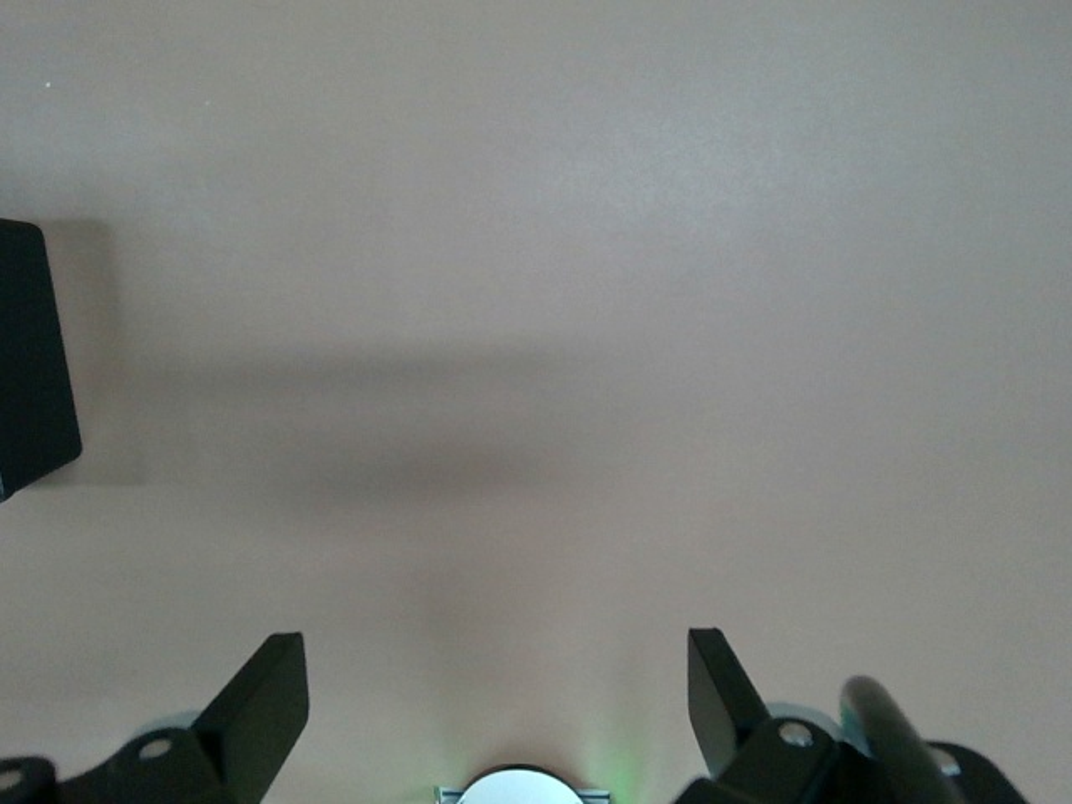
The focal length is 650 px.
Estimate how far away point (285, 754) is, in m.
0.136
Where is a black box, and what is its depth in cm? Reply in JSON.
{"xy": [39, 422], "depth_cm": 56.9}
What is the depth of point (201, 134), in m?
0.563
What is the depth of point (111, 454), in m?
0.637
